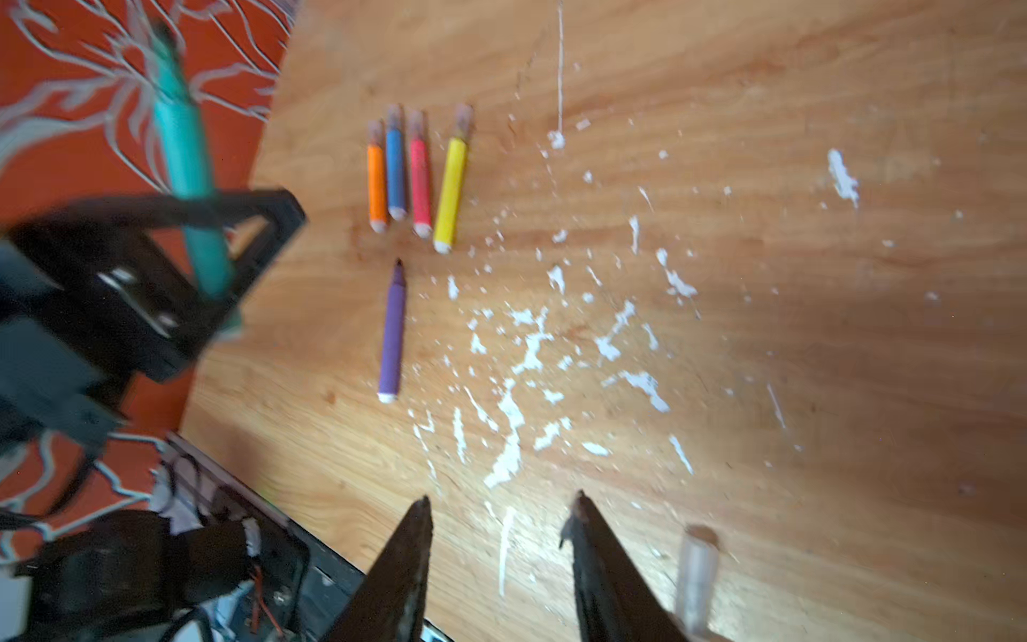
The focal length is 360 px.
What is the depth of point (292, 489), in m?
0.366
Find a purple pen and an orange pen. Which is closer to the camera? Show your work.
Purple pen: at (397, 290), depth ≈ 33.3 cm
Orange pen: at (376, 130), depth ≈ 41.5 cm
Depths: 33.3 < 41.5
Answer: purple pen
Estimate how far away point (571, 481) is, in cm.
22.3
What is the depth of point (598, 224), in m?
0.250
